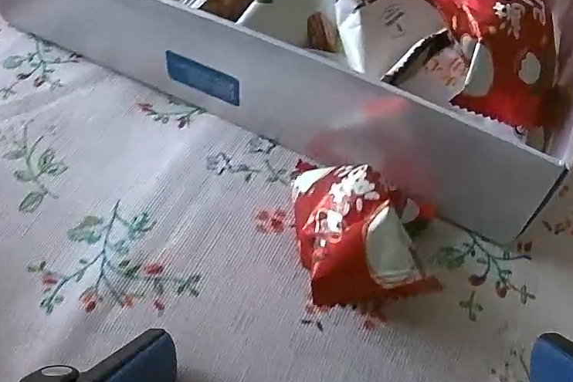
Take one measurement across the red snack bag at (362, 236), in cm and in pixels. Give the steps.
Real size ≈ 4.0 cm
Opposite edges: (353, 164), (372, 308)
Apparent size = √((372 - 353)² + (308 - 164)²) = 145 px
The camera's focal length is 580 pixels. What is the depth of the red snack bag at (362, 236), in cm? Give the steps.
Depth = focal length × real size / apparent size = 580 × 4.0 / 145 = 16.0 cm
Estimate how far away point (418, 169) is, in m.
0.187
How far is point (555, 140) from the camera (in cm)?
18.9
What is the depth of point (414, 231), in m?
0.196
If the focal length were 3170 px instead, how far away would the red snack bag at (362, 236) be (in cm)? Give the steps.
Depth = focal length × real size / apparent size = 3170 × 4.0 / 145 = 87.4 cm
